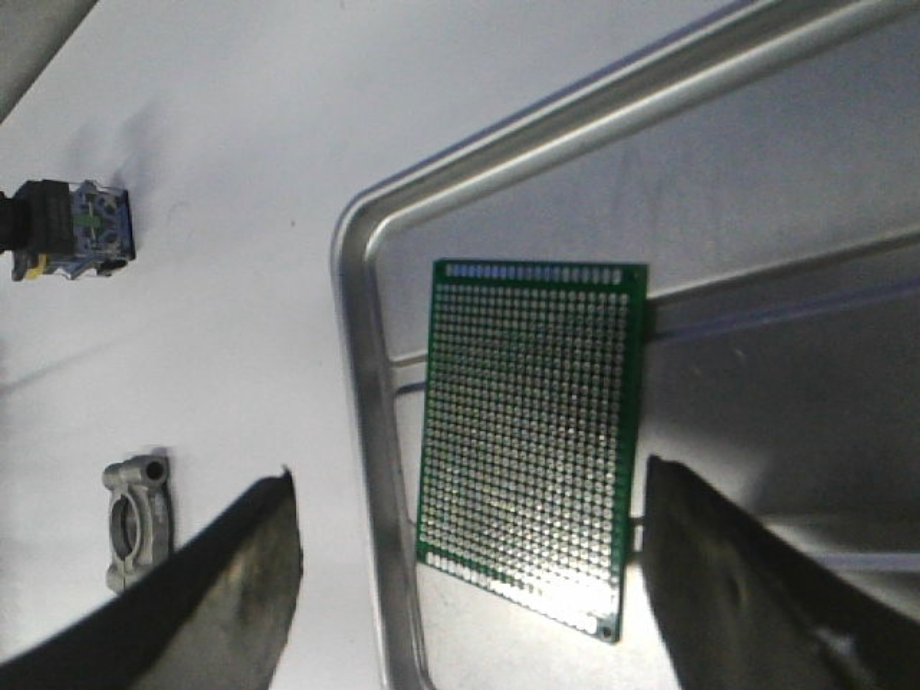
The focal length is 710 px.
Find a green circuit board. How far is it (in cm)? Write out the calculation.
Location: (535, 344)
Opposite edges: (519, 603), (541, 263)
Apparent size = √((541 − 519)² + (603 − 263)²) = 341 px
Real size ≈ 7.9 cm
Distance = focal length × real size / apparent size = 710 × 7.9 / 341 = 16.4 cm
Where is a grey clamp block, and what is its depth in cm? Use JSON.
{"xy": [138, 502], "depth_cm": 28.0}
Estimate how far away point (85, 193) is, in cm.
29.7
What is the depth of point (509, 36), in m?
0.17
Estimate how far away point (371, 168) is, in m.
0.20
